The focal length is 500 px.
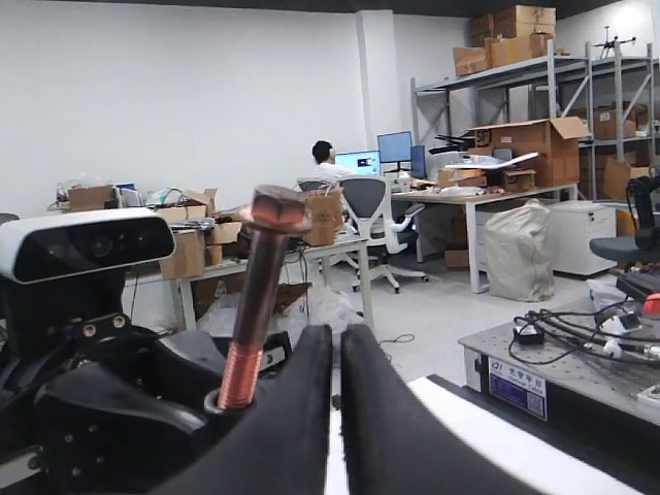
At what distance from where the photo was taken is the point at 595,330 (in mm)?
822

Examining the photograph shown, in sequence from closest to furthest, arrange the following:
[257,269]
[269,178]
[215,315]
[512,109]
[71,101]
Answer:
[257,269] < [215,315] < [71,101] < [269,178] < [512,109]

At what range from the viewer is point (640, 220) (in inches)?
44.52

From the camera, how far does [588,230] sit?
344.4 cm

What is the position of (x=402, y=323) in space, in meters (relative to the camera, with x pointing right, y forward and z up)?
(0.421, 3.147, -0.627)

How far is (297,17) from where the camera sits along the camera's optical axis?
4649 mm

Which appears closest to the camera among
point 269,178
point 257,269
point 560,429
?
point 257,269

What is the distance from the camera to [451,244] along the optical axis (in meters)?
4.432

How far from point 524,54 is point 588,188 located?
4.456ft

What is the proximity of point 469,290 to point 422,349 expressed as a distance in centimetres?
108.3

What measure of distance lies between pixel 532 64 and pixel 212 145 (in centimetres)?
285.5

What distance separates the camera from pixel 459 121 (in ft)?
18.473

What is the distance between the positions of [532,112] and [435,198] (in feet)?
7.869

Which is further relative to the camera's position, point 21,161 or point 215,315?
point 21,161

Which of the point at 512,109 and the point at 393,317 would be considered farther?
the point at 512,109

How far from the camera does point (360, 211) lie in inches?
145.49

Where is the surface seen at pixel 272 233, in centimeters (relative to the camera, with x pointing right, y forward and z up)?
(-1.7, 13.6, -0.3)

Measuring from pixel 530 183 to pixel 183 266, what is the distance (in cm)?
254.6

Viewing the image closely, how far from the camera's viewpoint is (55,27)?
3663 millimetres

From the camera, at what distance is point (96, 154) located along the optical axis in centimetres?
380.9

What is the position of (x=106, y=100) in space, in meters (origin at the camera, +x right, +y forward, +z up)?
(-1.739, 3.841, 0.932)

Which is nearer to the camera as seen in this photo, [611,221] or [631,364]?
[631,364]

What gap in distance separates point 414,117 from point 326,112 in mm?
1054
